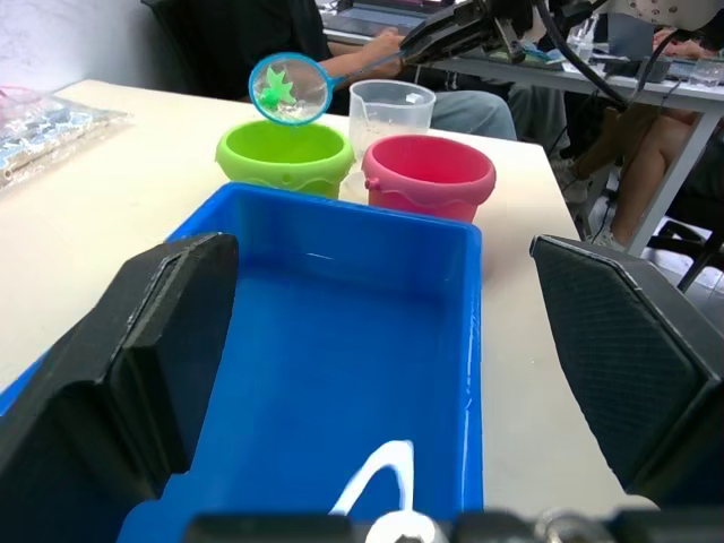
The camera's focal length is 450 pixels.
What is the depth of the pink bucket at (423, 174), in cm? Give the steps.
Physical size ≈ 10.5 cm
Opposite edges: (363, 164), (493, 186)
Apparent size = √((493 − 363)² + (186 − 164)²) = 132 px
Distance from the camera = focal length × physical size / apparent size = 450 × 10.5 / 132 = 35.8 cm
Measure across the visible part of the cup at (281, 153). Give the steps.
Physical size ≈ 10.8 cm
Opposite edges: (220, 142), (350, 166)
Apparent size = √((350 − 220)² + (166 − 142)²) = 132 px
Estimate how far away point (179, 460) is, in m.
0.069
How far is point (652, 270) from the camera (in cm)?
7.0
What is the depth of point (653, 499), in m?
0.066
